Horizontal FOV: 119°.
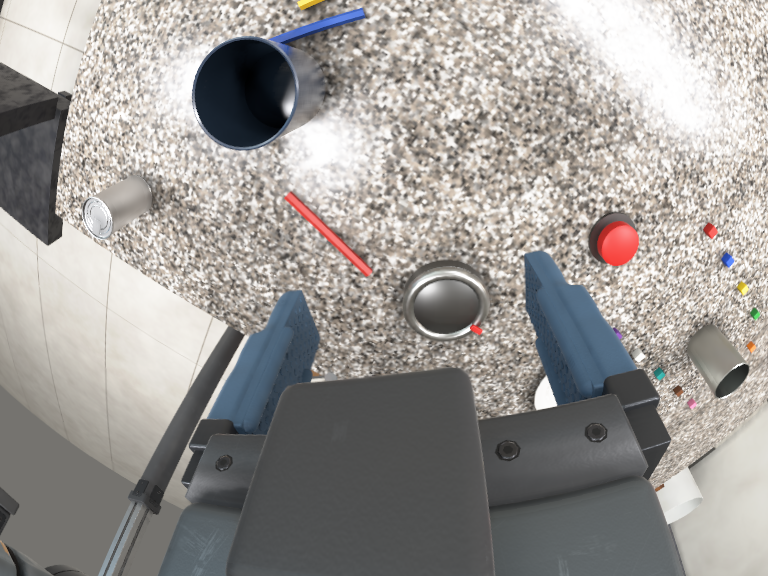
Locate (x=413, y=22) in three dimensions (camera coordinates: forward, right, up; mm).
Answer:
(309, 30, 271)

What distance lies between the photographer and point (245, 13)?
306 mm

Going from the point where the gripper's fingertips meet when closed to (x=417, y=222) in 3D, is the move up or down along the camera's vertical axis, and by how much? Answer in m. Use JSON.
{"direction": "up", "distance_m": 0.082}

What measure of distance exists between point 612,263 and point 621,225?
5.1cm

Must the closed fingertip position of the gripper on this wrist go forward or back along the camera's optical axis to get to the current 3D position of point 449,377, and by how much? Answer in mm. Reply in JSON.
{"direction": "back", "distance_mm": 105}

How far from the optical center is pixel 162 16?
300 mm

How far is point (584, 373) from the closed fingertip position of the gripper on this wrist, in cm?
8.5

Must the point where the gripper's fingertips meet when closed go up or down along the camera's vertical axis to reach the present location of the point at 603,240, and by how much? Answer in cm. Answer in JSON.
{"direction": "up", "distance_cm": 6.2}

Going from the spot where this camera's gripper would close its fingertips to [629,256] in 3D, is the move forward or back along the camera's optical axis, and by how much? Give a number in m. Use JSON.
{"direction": "forward", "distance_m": 0.236}

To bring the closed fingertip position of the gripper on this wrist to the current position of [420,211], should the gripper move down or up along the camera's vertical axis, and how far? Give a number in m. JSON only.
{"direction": "up", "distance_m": 0.093}

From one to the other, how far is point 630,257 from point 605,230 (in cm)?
5.1

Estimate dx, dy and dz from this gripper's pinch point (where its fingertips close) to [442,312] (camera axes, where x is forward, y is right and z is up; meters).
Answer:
(0.303, 0.060, -0.026)

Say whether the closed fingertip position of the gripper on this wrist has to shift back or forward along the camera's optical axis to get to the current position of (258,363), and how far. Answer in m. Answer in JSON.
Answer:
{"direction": "back", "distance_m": 0.039}

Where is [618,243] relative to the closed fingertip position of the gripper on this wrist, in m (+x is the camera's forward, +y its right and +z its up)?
(0.229, 0.273, 0.059)

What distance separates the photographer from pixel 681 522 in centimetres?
190.4

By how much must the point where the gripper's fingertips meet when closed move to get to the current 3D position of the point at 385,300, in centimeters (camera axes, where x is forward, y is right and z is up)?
(33.1, -1.2, -1.2)

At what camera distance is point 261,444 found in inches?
2.97

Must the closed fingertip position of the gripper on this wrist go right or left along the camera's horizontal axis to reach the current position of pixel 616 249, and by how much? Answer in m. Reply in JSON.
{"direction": "right", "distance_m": 0.272}

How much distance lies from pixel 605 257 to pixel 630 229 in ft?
0.158

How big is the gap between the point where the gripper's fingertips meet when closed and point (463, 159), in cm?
28.0
